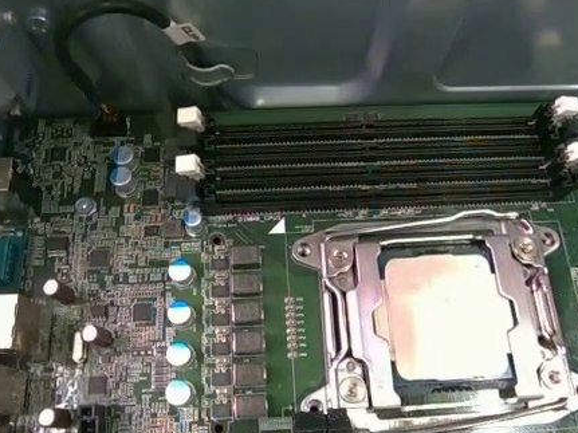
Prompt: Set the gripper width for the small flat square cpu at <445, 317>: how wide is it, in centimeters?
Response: about 4.4 centimeters

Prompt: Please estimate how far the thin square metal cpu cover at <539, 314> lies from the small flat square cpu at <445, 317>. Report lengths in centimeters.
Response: about 3.5 centimeters

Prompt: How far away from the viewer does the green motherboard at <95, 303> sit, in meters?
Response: about 0.189 meters

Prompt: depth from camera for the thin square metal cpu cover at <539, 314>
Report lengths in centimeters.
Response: about 18.8 centimeters

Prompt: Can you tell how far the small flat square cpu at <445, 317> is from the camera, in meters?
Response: about 0.184 meters

